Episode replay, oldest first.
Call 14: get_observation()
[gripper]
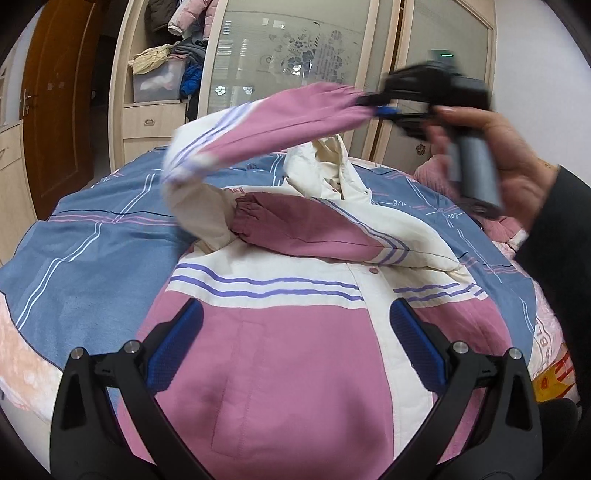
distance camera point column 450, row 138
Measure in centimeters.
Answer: 16.6 cm.
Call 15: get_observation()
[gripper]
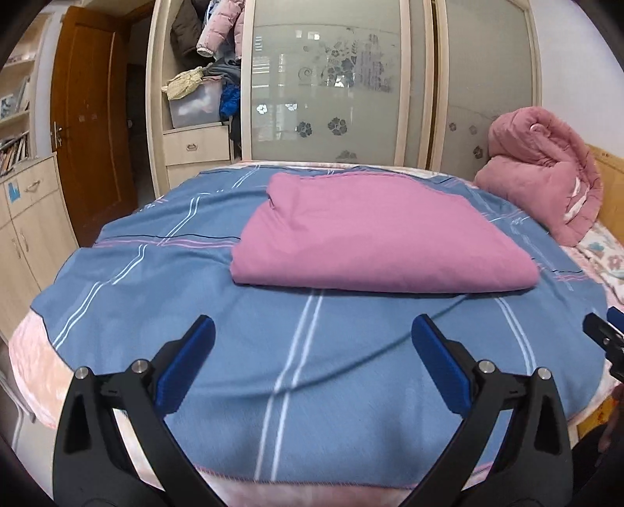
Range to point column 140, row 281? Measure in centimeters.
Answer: 29.5 cm.
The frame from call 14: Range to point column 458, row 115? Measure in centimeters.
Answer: 15.6 cm.
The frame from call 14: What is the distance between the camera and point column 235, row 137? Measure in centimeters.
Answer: 23.0 cm.
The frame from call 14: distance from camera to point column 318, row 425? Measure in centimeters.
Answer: 14.1 cm.
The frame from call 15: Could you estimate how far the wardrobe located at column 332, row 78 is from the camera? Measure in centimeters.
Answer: 95.1 cm.
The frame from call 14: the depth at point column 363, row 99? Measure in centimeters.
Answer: 25.5 cm.
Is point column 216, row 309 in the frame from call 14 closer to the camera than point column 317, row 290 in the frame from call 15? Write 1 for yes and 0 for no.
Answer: 1
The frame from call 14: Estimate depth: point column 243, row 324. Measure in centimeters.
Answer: 21.1 cm.
